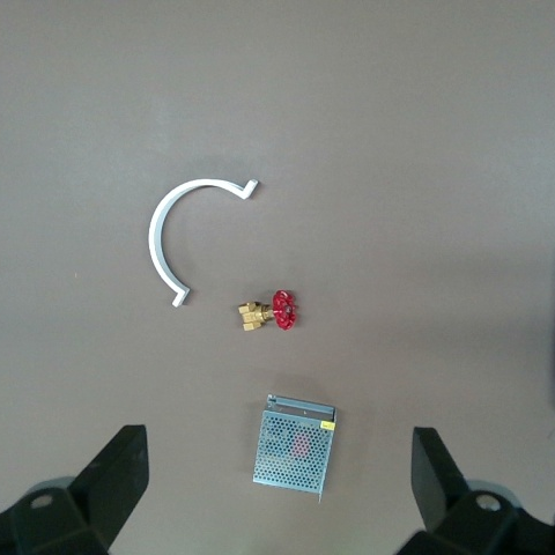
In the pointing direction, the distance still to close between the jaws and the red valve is 42.0 cm.
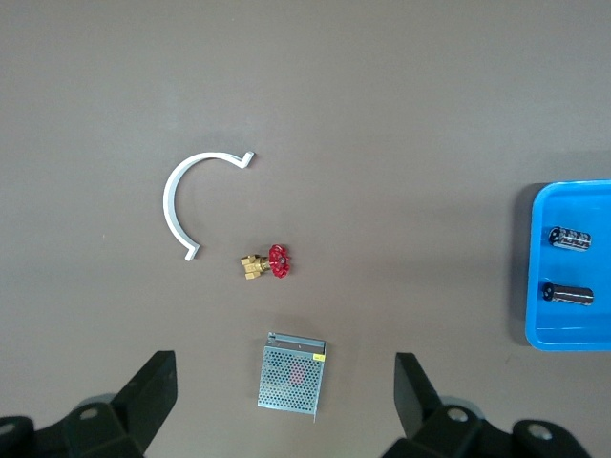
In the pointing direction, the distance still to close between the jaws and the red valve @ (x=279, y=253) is 40.6 cm.
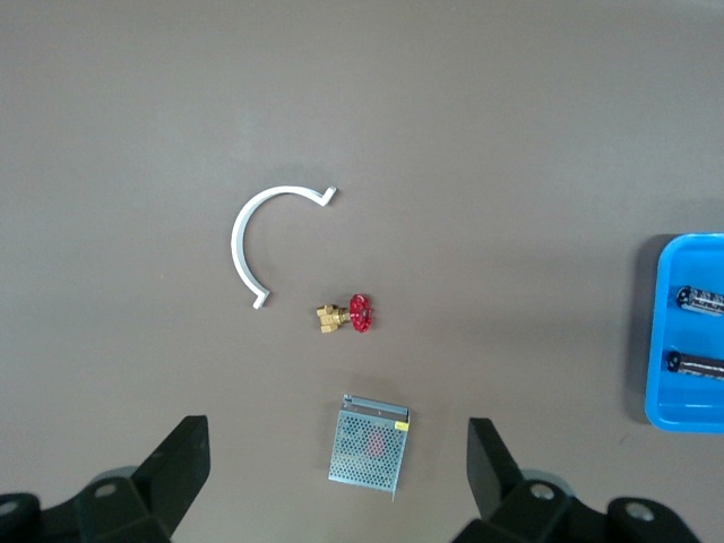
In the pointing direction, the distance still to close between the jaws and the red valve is 42.3 cm.
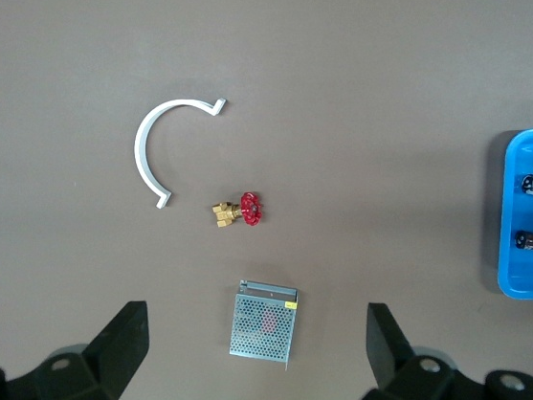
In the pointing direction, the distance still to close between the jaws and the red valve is 40.4 cm.
